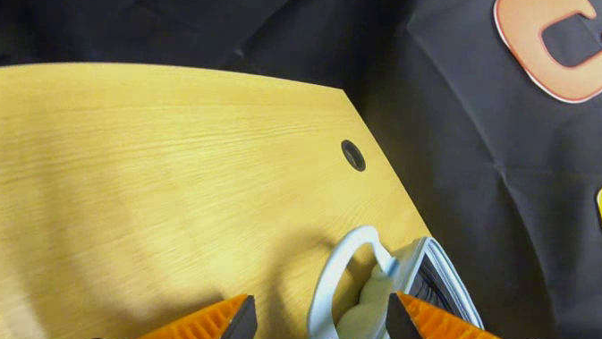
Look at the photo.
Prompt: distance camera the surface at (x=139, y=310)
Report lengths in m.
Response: The estimated depth of the surface at (x=139, y=310) from the camera is 0.102 metres.

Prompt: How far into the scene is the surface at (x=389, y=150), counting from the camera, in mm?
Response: From where the picture was taken, the surface at (x=389, y=150) is about 485 millimetres away.

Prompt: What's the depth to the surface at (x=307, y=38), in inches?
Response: In camera coordinates, the surface at (x=307, y=38) has a depth of 19.9 inches.

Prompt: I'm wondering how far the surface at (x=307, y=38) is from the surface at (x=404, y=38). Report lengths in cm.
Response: Taking depth into account, the surface at (x=404, y=38) and the surface at (x=307, y=38) are 19.0 centimetres apart.

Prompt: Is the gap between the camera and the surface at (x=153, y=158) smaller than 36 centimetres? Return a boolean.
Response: true

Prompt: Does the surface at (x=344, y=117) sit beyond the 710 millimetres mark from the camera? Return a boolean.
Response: false

